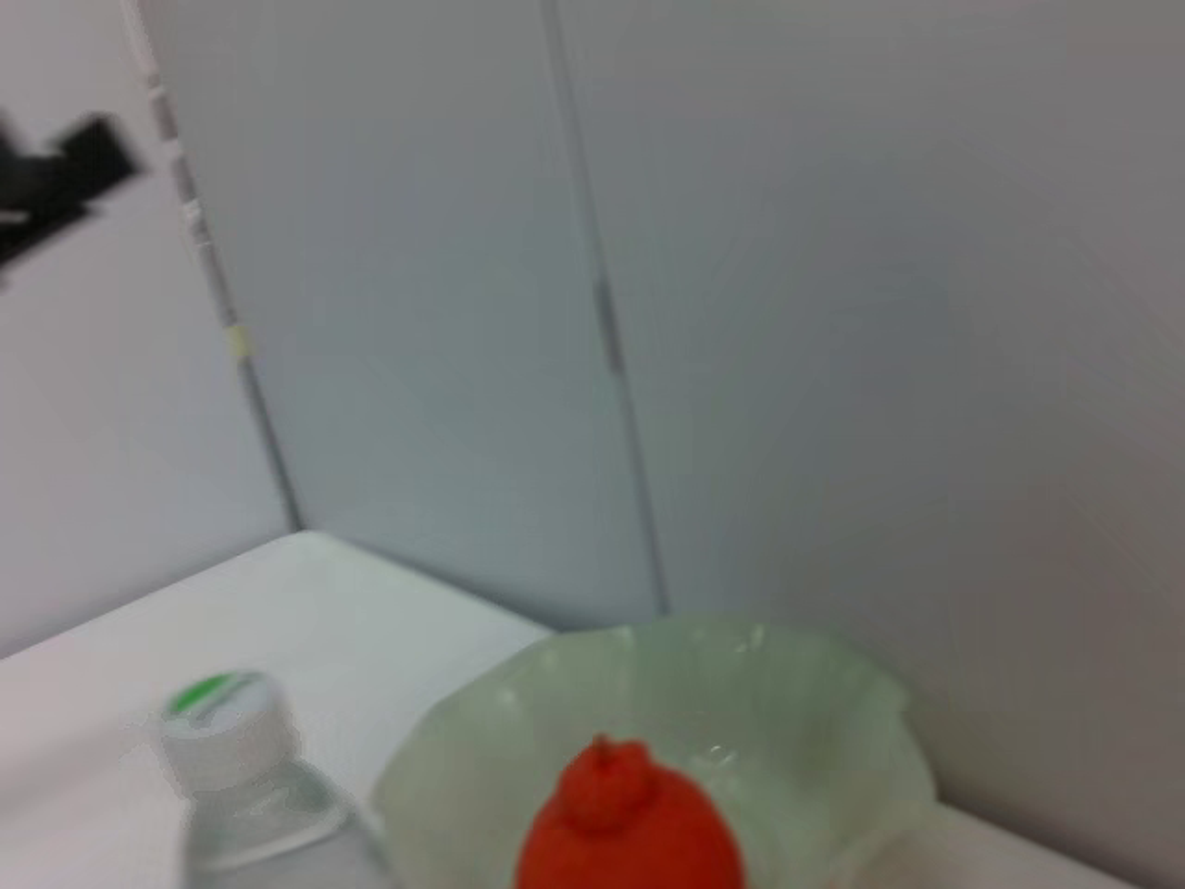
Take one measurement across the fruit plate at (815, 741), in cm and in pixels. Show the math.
Physical span ≈ 21.0 cm
Opposite edges: (397, 753), (919, 753)
Span in pixels = 919 - 397 = 522 px
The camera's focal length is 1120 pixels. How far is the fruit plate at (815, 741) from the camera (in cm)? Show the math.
Distance = focal length · physical span / span in pixels = 1120 · 21.0 / 522 = 45.1 cm
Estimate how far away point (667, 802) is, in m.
0.383
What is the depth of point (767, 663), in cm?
51.0
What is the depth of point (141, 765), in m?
0.603
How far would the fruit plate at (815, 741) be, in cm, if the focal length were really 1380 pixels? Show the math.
Distance = focal length · physical span / span in pixels = 1380 · 21.0 / 522 = 55.5 cm
